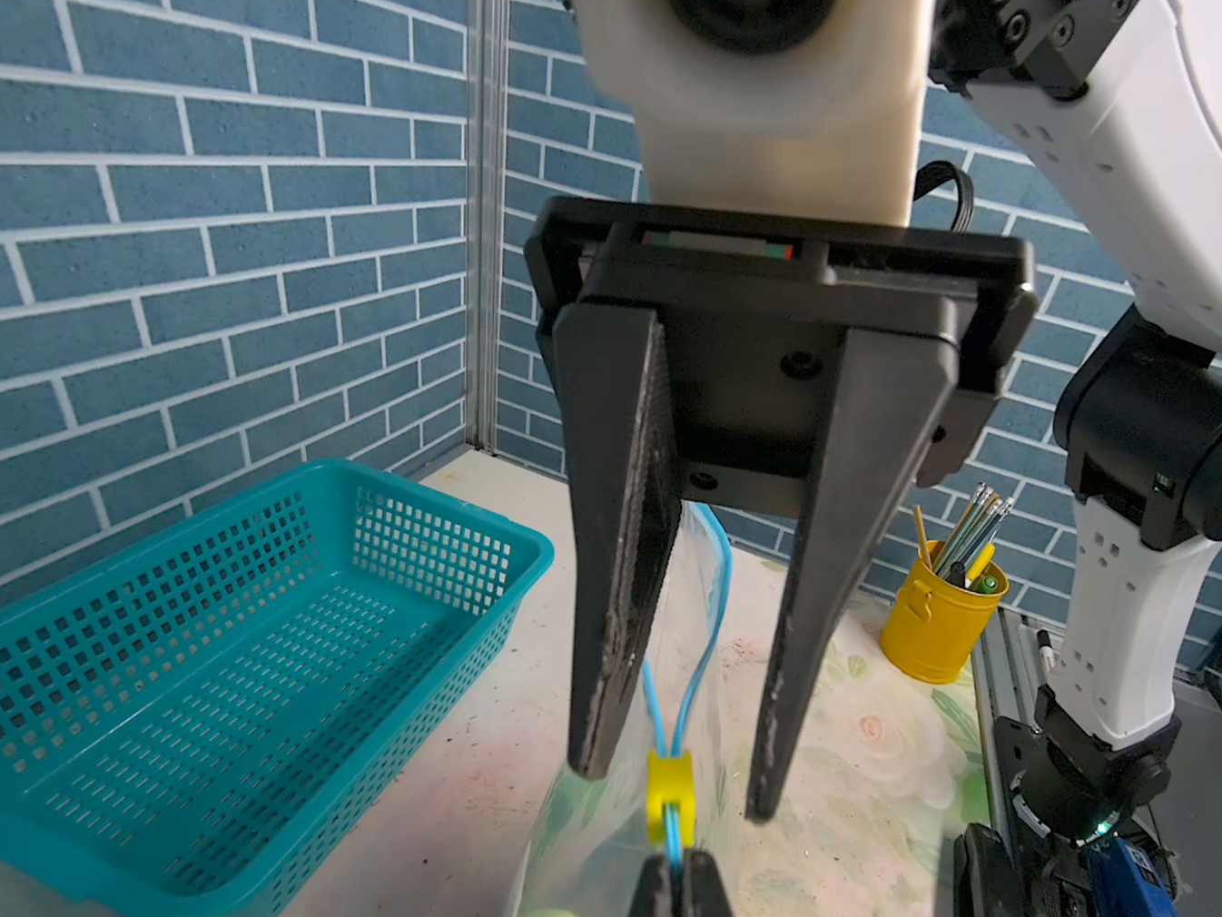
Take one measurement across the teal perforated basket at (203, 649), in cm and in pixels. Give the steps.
Physical size ≈ 36.1 cm
Opposite edges: (9, 861), (349, 463)
Apparent size = √((349 - 9)² + (861 - 463)²) = 523 px
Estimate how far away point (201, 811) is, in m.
0.414
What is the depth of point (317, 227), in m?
0.574
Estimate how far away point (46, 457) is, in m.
0.426
